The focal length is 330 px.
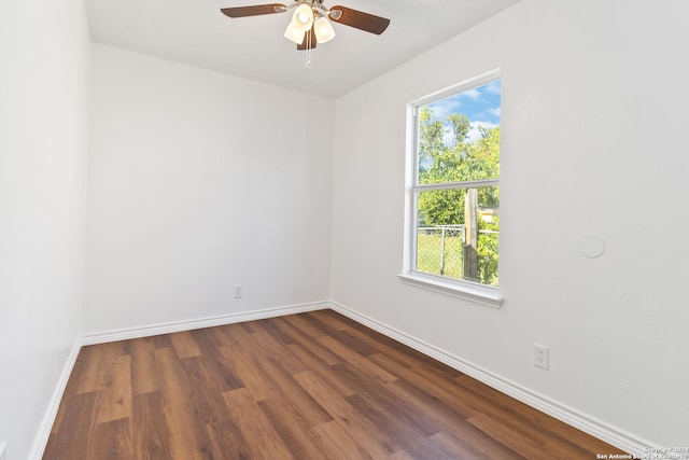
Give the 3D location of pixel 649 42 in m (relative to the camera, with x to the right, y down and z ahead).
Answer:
(1.48, -0.91, 1.62)

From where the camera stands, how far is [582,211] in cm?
185

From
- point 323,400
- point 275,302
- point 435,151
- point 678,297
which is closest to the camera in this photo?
point 678,297

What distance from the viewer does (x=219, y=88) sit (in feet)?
11.0

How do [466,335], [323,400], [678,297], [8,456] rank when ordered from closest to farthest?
[8,456] → [678,297] → [323,400] → [466,335]

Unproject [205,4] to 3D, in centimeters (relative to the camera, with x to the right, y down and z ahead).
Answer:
(-94, -152, 225)

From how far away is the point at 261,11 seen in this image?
187 cm

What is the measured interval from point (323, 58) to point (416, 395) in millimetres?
2800

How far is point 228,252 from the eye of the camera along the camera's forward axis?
3.45 meters

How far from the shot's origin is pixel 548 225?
6.58 ft

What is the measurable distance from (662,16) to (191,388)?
129 inches

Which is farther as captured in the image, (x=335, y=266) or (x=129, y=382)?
(x=335, y=266)

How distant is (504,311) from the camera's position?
7.29 feet

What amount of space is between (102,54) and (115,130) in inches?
25.2

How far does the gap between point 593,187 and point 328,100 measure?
9.97ft

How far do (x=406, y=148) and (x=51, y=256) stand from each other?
8.63ft

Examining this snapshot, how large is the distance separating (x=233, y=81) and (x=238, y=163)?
83 centimetres

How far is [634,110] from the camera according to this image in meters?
1.66

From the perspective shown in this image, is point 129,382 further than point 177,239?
No

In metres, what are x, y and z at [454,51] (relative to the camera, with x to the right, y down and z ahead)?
(0.85, -1.37, 2.56)

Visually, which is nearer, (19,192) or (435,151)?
(19,192)

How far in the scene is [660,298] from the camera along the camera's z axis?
5.17 feet

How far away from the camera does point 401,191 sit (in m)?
3.11
